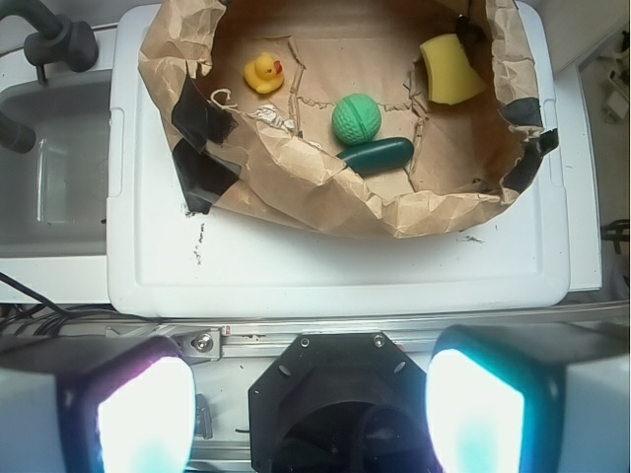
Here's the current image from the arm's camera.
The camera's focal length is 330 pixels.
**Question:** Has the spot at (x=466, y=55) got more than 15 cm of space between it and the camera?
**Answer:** Yes.

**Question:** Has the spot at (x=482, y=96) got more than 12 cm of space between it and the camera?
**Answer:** Yes.

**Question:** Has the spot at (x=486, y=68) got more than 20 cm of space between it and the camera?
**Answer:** Yes.

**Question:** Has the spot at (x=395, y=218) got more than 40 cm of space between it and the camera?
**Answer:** No.

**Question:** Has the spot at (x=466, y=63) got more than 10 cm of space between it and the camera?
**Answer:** Yes.

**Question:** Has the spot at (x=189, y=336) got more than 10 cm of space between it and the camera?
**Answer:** Yes.

